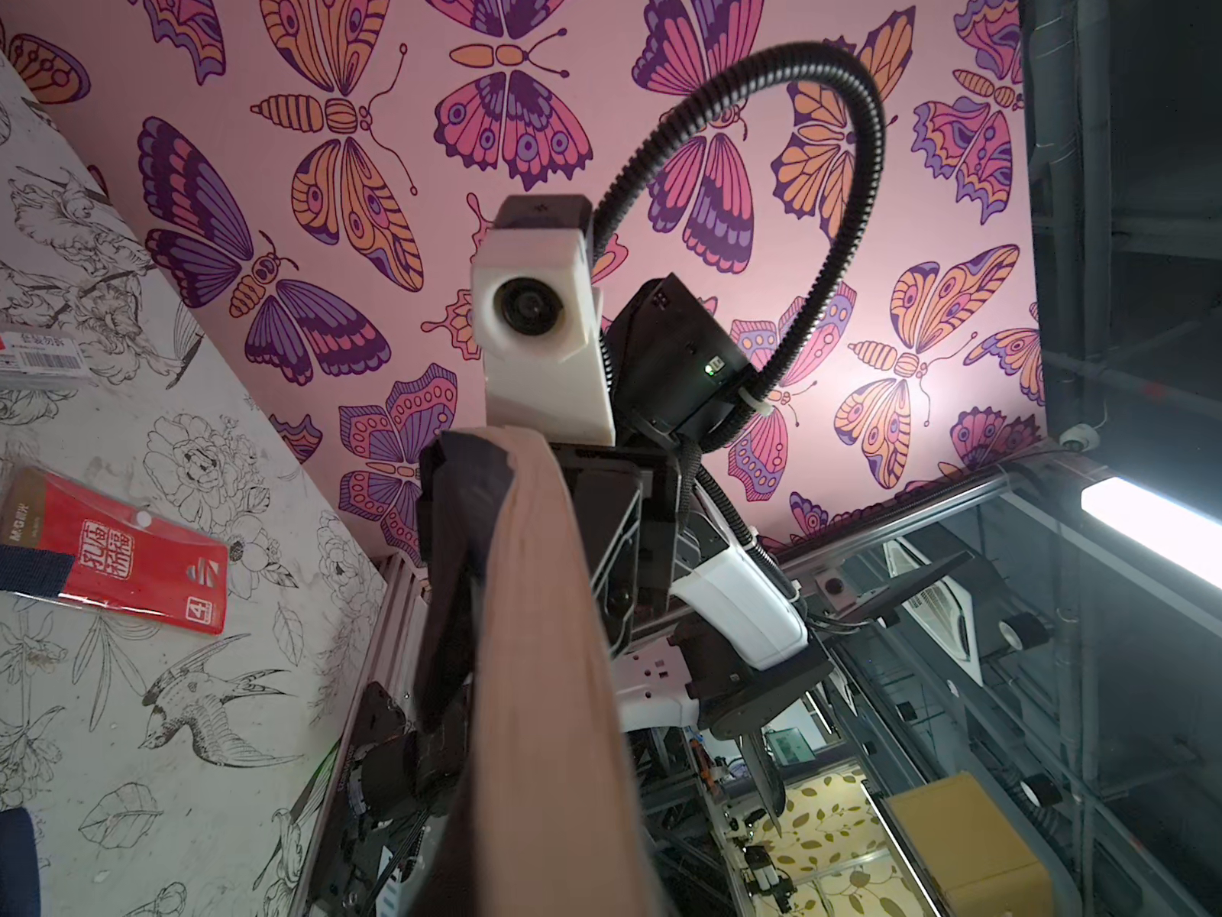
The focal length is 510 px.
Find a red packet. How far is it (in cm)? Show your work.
Position in the image: (151, 568)
Endpoints: (96, 606), (135, 510)
Apparent size = sqrt((135 - 96)^2 + (606 - 510)^2) = 104 px
Physical size: about 7.3 cm
Distance from the camera = focal length * physical size / apparent size = 510 * 7.3 / 104 = 35.8 cm
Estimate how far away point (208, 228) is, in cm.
58.4
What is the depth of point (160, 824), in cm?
33.3
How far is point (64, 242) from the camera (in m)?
0.445
